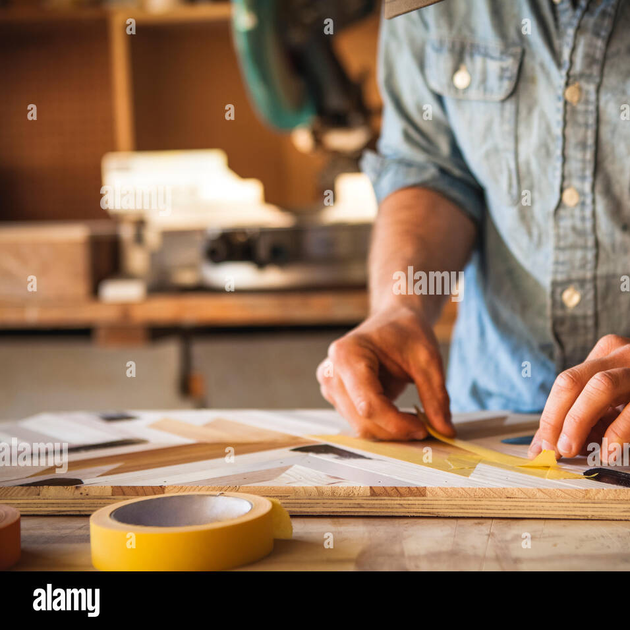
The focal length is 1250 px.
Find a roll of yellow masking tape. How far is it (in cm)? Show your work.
Position in the image: (187, 532)
Edges: (91, 538), (290, 523)
Size in pixels = √((290 - 91)² + (538 - 523)²) = 200 px
True size ≈ 10.8 cm
Depth = focal length · true size / size in pixels = 1250 · 10.8 / 200 = 67.5 cm
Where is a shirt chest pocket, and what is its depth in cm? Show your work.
Position in the image: (480, 106)
Edges: (459, 39), (509, 204)
Size in pixels = √((509 - 459)² + (204 - 39)²) = 172 px
True size ≈ 14.5 cm
Depth = focal length · true size / size in pixels = 1250 · 14.5 / 172 = 105.4 cm
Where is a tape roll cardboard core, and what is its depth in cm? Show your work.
Position in the image: (182, 510)
Edges: (110, 515), (252, 505)
Size in pixels = √((252 - 110)² + (515 - 505)²) = 142 px
True size ≈ 8.1 cm
Depth = focal length · true size / size in pixels = 1250 · 8.1 / 142 = 71.3 cm
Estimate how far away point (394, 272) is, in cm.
102.8
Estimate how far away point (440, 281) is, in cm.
105.9
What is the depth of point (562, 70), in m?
1.013
